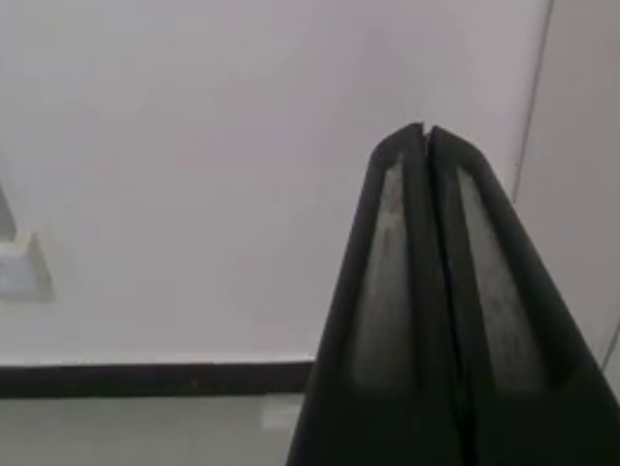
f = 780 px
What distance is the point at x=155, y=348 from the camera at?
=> Roughly 39.8 inches.
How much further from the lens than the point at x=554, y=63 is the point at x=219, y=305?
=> Roughly 12.3 inches.
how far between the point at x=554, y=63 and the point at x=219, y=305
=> Roughly 19.6 inches.
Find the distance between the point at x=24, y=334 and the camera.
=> Roughly 39.2 inches.
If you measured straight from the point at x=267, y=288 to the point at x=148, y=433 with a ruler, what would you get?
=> Roughly 10.8 inches.
